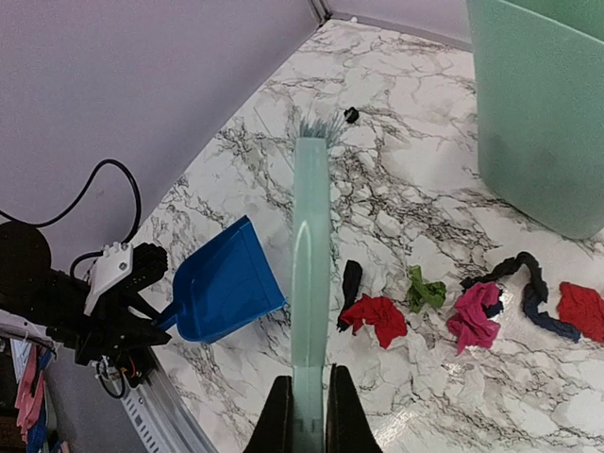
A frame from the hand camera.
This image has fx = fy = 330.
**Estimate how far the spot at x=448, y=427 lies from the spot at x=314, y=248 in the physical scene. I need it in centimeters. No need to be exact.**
32

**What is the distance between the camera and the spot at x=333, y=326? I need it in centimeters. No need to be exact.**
37

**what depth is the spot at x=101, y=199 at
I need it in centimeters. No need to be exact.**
56

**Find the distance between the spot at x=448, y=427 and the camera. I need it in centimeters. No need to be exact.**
26

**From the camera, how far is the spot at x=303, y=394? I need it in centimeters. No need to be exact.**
8

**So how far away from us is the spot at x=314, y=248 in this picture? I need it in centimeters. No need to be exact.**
8

